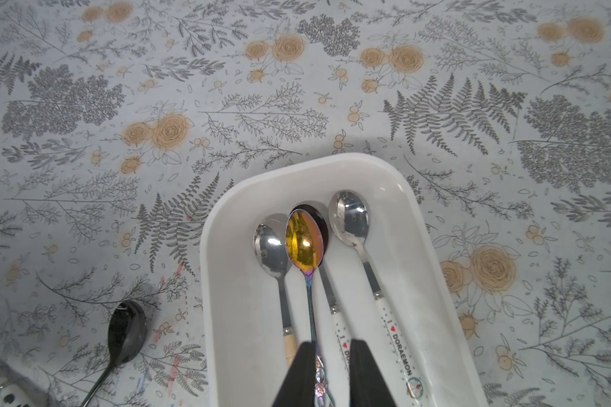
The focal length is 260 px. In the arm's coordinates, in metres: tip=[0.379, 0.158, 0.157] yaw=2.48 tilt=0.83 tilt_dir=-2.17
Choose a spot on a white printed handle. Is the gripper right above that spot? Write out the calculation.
White printed handle: pixel (408, 366)
Spot straight below the gripper: (343, 332)
Gap right in the image ≈ 0.051 m
Gap up in the image ≈ -0.021 m
Image right, in the arm's axes = (cos(yaw), sin(yaw)) = (cos(2.48), sin(2.48)) = (-0.789, 0.614)
Image up, in the arm's axes = (-sin(yaw), cos(yaw)) = (-0.614, -0.789)
Move = gap right · image right + gap up · image up = 0.051 · (-0.789, 0.614) + (-0.021) · (-0.614, -0.789) = (-0.027, 0.048) m
New position = tip + move = (0.379, 0.158) + (-0.027, 0.048) = (0.352, 0.206) m
Distance to move = √((-0.027)² + 0.048²) = 0.055 m
Lined up (within 0.02 m)? 0.055 ≥ 0.02, so no
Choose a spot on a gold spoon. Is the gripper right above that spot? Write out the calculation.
Gold spoon: pixel (303, 237)
Spot straight below the gripper: (343, 332)
Gap right in the image ≈ -0.035 m
Gap up in the image ≈ 0.073 m
Image right, in the arm's axes = (cos(yaw), sin(yaw)) = (cos(2.48), sin(2.48)) = (-0.789, 0.614)
Image up, in the arm's axes = (-sin(yaw), cos(yaw)) = (-0.614, -0.789)
Move = gap right · image right + gap up · image up = -0.035 · (-0.789, 0.614) + 0.073 · (-0.614, -0.789) = (-0.017, -0.079) m
New position = tip + move = (0.379, 0.158) + (-0.017, -0.079) = (0.362, 0.079) m
Distance to move = √((-0.017)² + (-0.079)²) = 0.081 m
Lined up (within 0.02 m)? 0.081 ≥ 0.02, so no
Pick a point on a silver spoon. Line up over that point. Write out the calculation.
Silver spoon: pixel (127, 325)
Spot straight below the gripper: (343, 332)
Gap right in the image ≈ -0.183 m
Gap up in the image ≈ 0.003 m
Image right, in the arm's axes = (cos(yaw), sin(yaw)) = (cos(2.48), sin(2.48)) = (-0.789, 0.614)
Image up, in the arm's axes = (-sin(yaw), cos(yaw)) = (-0.614, -0.789)
Move = gap right · image right + gap up · image up = -0.183 · (-0.789, 0.614) + 0.003 · (-0.614, -0.789) = (0.143, -0.115) m
New position = tip + move = (0.379, 0.158) + (0.143, -0.115) = (0.522, 0.043) m
Distance to move = √(0.143² + (-0.115)²) = 0.184 m
Already lined up (within 0.02 m)? 0.184 ≥ 0.02, so no
